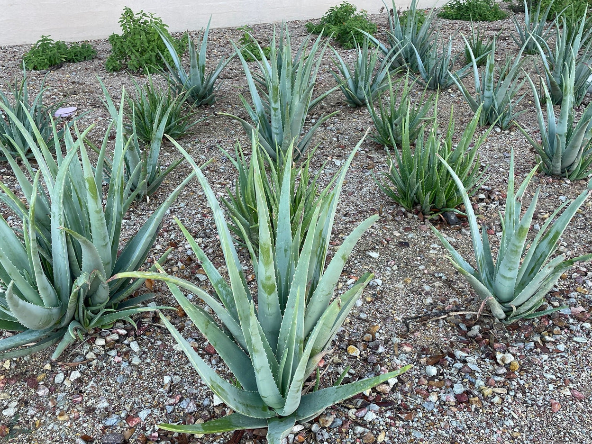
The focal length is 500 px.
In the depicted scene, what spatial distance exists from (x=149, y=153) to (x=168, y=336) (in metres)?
1.33

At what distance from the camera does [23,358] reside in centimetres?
213

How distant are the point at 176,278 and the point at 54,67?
4780mm

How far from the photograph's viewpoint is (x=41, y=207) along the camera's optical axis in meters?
2.11

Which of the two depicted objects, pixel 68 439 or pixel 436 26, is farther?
pixel 436 26

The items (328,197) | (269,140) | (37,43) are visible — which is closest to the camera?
(328,197)

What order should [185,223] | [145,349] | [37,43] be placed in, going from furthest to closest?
[37,43] > [185,223] > [145,349]

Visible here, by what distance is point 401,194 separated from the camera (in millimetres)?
3096

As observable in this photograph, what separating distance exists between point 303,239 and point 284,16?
5652mm

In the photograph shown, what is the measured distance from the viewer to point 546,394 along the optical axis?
81.9 inches

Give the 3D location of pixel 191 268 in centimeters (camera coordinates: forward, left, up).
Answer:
(268, 56, -25)

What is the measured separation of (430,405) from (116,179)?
5.19 ft

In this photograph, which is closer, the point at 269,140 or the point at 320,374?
the point at 320,374

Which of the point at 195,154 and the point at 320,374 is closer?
the point at 320,374

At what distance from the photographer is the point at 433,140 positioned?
112 inches

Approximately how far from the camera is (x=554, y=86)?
13.4 feet

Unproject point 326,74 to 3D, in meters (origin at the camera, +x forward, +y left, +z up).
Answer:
(5.11, -0.31, 1.49)

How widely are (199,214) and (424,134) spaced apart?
1846 mm

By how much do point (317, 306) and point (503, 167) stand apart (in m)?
2.47

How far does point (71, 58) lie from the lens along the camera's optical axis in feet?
18.0

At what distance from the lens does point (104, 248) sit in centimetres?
203

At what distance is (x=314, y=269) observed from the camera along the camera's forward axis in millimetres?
1821

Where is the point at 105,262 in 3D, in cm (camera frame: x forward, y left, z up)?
(208, 79, -17)
